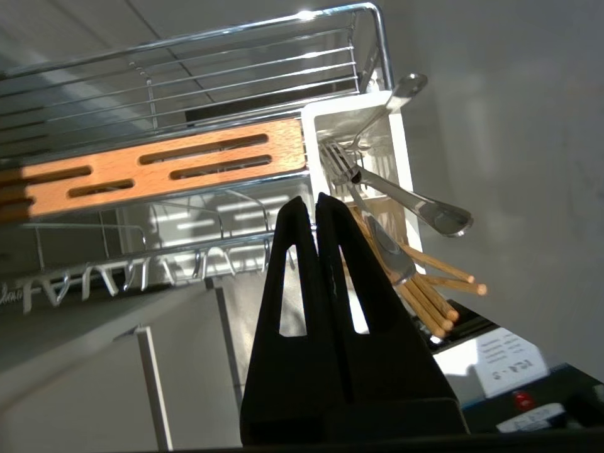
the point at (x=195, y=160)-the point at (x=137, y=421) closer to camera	point at (x=195, y=160)
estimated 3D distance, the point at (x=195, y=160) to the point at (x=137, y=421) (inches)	12
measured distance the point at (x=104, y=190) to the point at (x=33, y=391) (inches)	7
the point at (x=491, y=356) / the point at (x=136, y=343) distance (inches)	20
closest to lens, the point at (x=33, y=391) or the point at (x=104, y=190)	point at (x=33, y=391)
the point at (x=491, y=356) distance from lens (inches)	25
